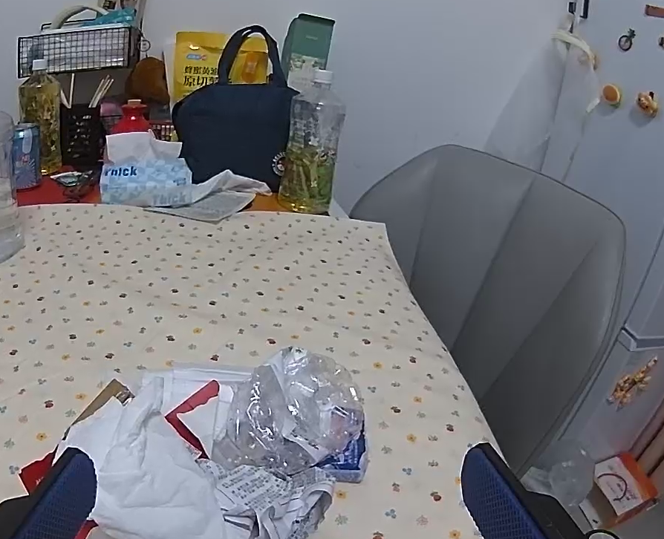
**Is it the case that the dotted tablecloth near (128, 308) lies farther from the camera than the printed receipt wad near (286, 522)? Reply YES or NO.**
YES.

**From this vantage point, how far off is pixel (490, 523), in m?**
It's roughly 0.089 m from the lens.

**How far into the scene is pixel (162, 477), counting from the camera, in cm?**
Close to 18.7 cm.

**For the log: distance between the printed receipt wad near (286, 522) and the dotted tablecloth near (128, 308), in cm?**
Roughly 28.1 cm in a straight line.

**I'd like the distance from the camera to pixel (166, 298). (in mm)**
Close to 432 mm.

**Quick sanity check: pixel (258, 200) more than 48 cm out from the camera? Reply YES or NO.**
YES.

